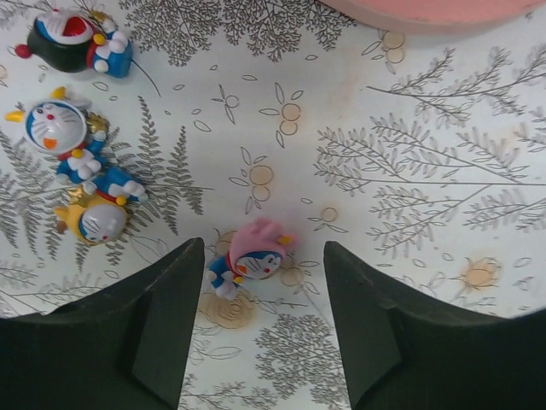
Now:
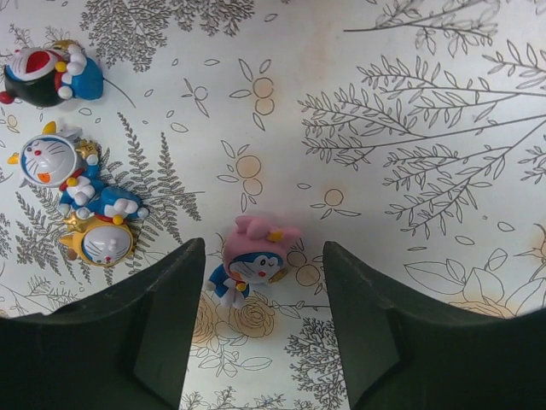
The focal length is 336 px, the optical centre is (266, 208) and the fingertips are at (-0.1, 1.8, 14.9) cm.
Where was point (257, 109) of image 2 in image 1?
[281, 128]
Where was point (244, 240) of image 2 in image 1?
[256, 239]
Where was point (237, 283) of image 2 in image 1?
[235, 276]
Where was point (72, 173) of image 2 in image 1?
[78, 145]
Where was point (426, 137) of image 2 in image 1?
[408, 182]
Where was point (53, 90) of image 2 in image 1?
[82, 59]
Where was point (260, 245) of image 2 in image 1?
[269, 245]
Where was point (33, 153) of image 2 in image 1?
[45, 116]
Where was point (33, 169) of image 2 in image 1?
[40, 132]
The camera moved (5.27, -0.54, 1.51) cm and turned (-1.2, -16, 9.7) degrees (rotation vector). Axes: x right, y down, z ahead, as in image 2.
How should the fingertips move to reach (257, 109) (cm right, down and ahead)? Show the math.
Same point in image 1: (281, 128)
Lens distortion: small
Corrected for the turn = (281, 128) rotated by (1.2, 16, -9.7) degrees = (363, 107)
Shift in x = 363 − 257 = 106 px
Pixels from centre = 363 − 266 = 97 px
Depth = (focal length × move right − pixels from centre × move ahead) ÷ shift = (336 × 5.27 − 97 × 1.51) ÷ 106 = (1770.72 − 146.47) ÷ 106 = 1624.25 ÷ 106 = 15.3 cm
Right of the camera = (x − centre x) × depth ÷ focal length = (257 − 266) × 15.3 ÷ 336 = -0.4 cm
Down from the camera = (y − centre y) × depth ÷ focal length = (109 − 208) × 15.3 ÷ 336 = -4.5 cm
Offset = (right, down, depth) − fingertips = (-0.4, -4.5, 15.3) − (-0.1, 1.8, 14.9) = (-0.3, -6.3, 0.4) cm
Would closing now pinch that exact spot? no
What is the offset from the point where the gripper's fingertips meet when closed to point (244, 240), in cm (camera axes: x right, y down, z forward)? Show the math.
Same point in image 1: (256, 239)
Lens distortion: small
Corrected for the turn = (256, 239) rotated by (1.2, 16, -9.7) degrees = (356, 226)
Shift in x = 356 − 244 = 112 px
Pixels from centre = 356 − 266 = 90 px
Depth = (focal length × move right − pixels from centre × move ahead) ÷ shift = (336 × 5.27 − 90 × 1.51) ÷ 112 = (1770.72 − 135.9) ÷ 112 = 1634.82 ÷ 112 = 14.6 cm
Right of the camera = (x − centre x) × depth ÷ focal length = (244 − 266) × 14.6 ÷ 336 = -1.0 cm
Down from the camera = (y − centre y) × depth ÷ focal length = (240 − 208) × 14.6 ÷ 336 = 1.4 cm
Offset = (right, down, depth) − fingertips = (-1.0, 1.4, 14.6) − (-0.1, 1.8, 14.9) = (-0.9, -0.4, -0.3) cm
Would closing now pinch that exact spot? yes
